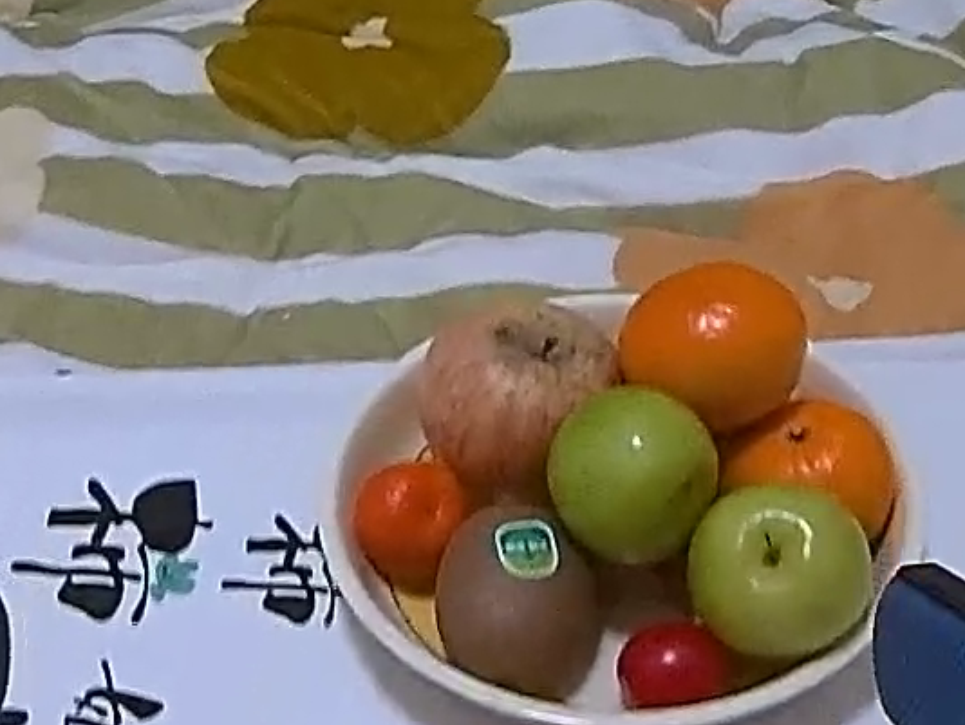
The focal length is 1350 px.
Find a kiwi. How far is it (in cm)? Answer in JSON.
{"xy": [517, 608], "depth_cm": 38.3}
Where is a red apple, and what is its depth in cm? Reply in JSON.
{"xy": [508, 373], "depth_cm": 42.5}
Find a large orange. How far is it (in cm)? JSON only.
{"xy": [718, 331], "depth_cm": 41.8}
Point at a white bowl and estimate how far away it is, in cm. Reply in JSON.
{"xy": [396, 624], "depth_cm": 40.1}
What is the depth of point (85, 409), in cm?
52.7
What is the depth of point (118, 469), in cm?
49.6
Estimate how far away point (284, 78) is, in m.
1.076
